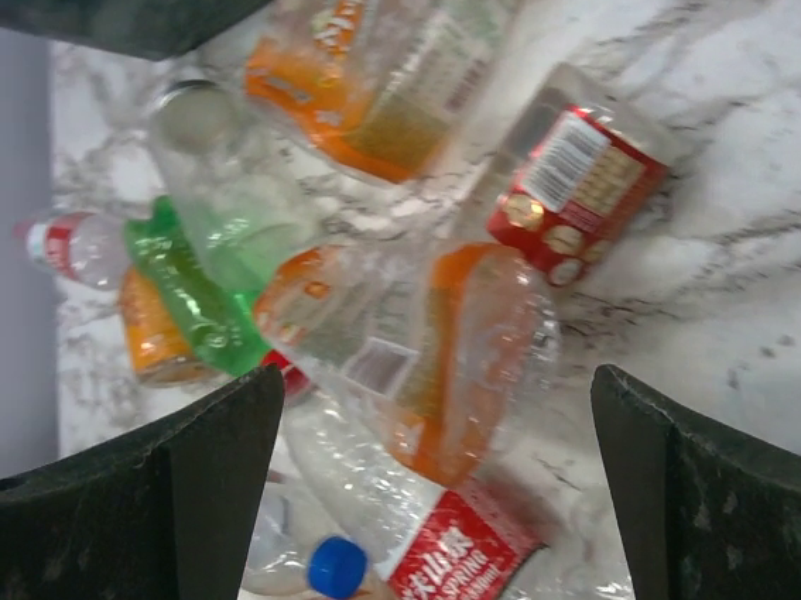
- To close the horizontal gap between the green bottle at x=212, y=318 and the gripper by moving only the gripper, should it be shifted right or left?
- Left
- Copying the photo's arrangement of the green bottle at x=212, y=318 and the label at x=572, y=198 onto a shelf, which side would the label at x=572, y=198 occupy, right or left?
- Right
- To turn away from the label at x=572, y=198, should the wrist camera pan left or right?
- Left
